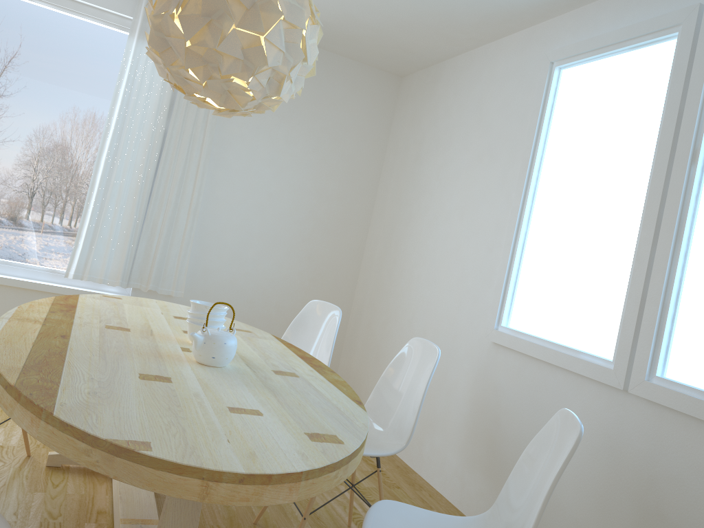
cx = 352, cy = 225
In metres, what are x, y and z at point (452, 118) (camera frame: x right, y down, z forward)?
(0.68, -0.73, 4.15)

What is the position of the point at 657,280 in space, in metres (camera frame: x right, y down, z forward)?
(1.17, 0.21, 2.34)

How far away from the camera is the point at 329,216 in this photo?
192 inches

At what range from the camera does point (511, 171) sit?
342cm

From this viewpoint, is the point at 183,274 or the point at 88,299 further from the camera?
the point at 183,274

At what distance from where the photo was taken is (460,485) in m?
3.22

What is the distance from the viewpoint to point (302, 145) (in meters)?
4.76

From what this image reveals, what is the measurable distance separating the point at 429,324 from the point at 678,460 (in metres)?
1.83

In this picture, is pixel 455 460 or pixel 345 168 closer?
pixel 455 460

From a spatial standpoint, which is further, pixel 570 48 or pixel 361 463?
pixel 361 463

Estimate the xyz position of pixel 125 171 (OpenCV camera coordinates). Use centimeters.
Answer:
(-156, -37, 418)

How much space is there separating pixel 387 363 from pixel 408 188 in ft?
4.22

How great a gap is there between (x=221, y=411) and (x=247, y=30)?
3.91 ft

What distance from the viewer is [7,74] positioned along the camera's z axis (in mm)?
4055

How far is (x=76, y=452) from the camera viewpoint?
1.24 metres

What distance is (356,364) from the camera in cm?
467

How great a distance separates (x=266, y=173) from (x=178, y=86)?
2.45 meters

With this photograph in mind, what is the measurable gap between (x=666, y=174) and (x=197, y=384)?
6.34ft

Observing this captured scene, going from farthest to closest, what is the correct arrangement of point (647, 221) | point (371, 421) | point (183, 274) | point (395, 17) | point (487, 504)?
point (183, 274) > point (395, 17) > point (487, 504) > point (371, 421) > point (647, 221)

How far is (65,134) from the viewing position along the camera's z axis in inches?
165

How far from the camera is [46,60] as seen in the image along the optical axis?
4.14m

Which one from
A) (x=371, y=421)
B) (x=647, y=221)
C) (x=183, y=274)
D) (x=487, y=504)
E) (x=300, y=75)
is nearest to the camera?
(x=300, y=75)

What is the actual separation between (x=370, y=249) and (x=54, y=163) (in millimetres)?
2389
